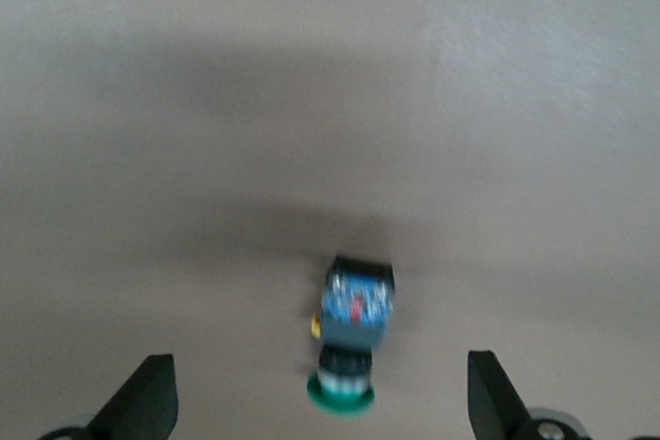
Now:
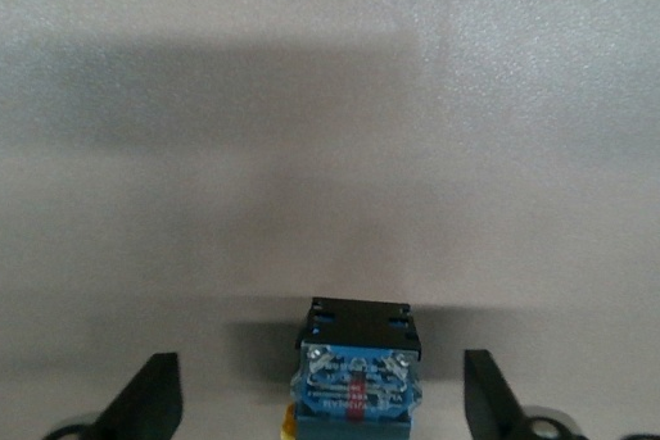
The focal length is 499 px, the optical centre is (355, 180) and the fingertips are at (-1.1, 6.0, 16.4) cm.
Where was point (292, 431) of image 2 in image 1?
[319, 326]
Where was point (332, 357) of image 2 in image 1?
[345, 284]
